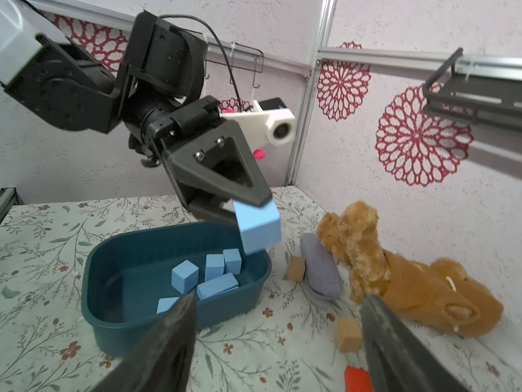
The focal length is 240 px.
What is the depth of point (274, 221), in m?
0.18
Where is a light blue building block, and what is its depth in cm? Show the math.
Location: (259, 221)
Endpoints: (239, 228), (280, 218)
Size in pixels = √((280 - 239)² + (228 - 218)²) = 42 px
True size ≈ 3.1 cm
Depth = focal length × true size / size in pixels = 240 × 3.1 / 42 = 17.7 cm
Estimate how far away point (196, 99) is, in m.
0.24
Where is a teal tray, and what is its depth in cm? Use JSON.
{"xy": [130, 263], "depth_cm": 39.9}
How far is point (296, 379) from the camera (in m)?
0.31
